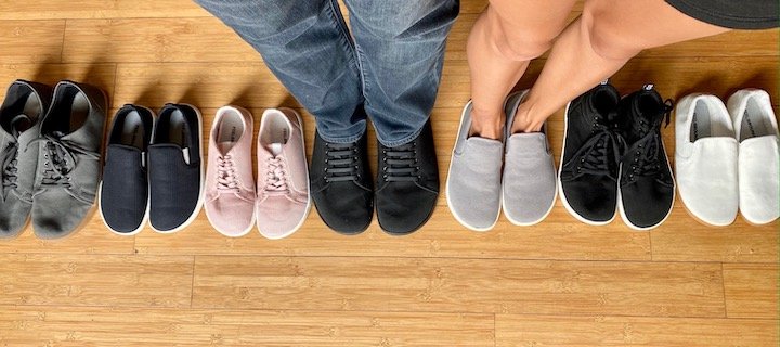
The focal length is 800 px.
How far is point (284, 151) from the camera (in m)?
1.50
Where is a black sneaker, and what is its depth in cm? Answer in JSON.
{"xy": [645, 161], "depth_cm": 143.5}
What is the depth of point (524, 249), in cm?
149.2
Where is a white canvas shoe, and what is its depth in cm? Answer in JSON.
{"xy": [756, 155], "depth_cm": 143.3}
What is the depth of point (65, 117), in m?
1.55
